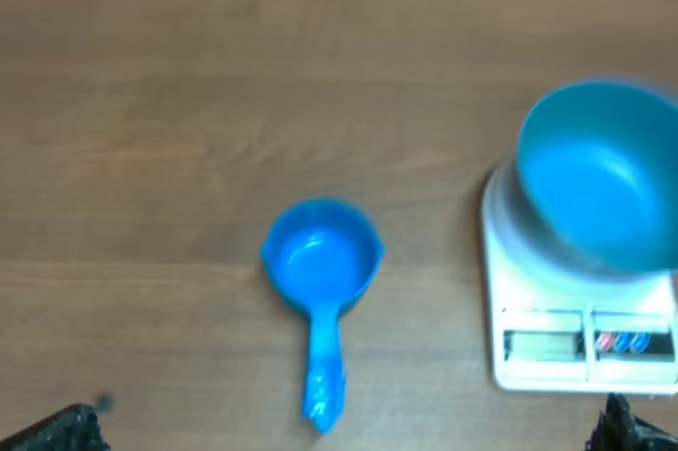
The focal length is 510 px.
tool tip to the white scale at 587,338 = 362 millimeters
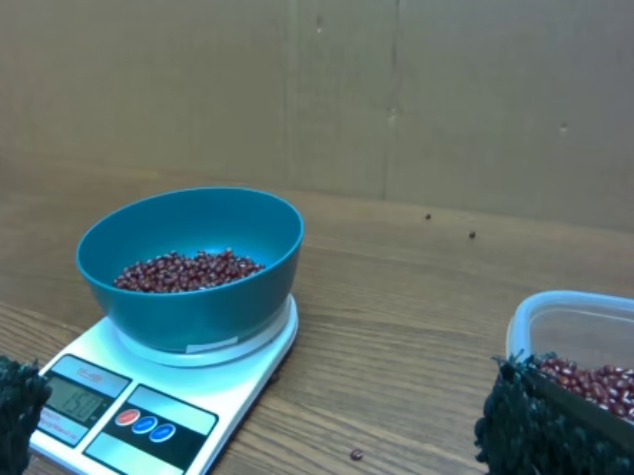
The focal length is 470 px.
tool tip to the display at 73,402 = 275 millimeters
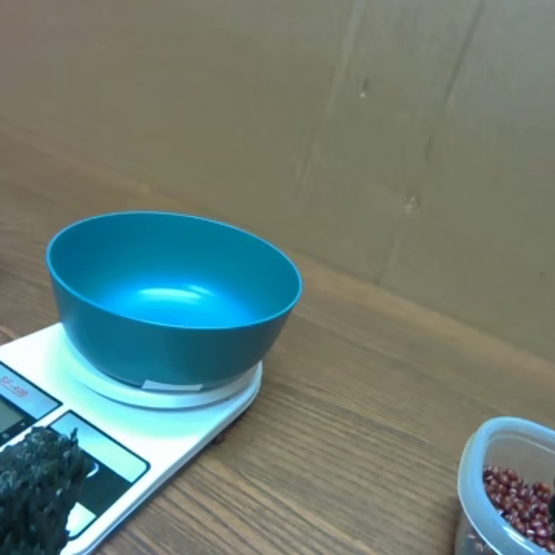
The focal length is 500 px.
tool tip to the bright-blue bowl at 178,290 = 341 millimeters
